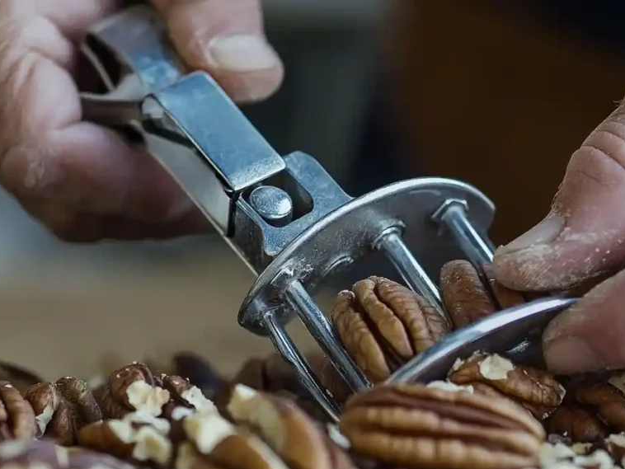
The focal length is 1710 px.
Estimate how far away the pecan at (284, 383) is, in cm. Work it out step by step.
Endpoints: (248, 358), (345, 400)
True size ≈ 2.3 cm
Size in the image = √((345 - 248)² + (400 - 358)²) = 106 px
Depth = focal length × true size / size in the image = 1710 × 2.3 / 106 = 37.1 cm
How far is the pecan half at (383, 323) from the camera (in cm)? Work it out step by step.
Endpoints: (349, 355), (425, 299)
True size ≈ 1.8 cm
Size in the image = √((425 - 349)² + (355 - 299)²) = 94 px
Depth = focal length × true size / size in the image = 1710 × 1.8 / 94 = 32.7 cm
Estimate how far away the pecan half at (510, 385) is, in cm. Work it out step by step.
Endpoints: (457, 361), (558, 405)
True size ≈ 2.1 cm
Size in the image = √((558 - 457)² + (405 - 361)²) = 110 px
Depth = focal length × true size / size in the image = 1710 × 2.1 / 110 = 32.6 cm
